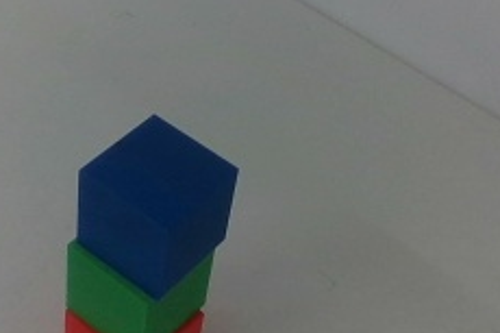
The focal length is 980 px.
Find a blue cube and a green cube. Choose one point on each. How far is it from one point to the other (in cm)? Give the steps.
Blue cube: at (157, 183), depth ≈ 41.3 cm
Green cube: at (133, 318), depth ≈ 45.0 cm
Offset across the image ≈ 6.4 cm
Depth offset = 45.0 - 41.3 = 3.7 cm
Straight-line distance = √(offset across the image² + depth offset²) = √(6.4² + 3.7²) = 7.4 cm
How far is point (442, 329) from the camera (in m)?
0.59
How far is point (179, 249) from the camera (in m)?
0.42
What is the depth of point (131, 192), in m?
0.41
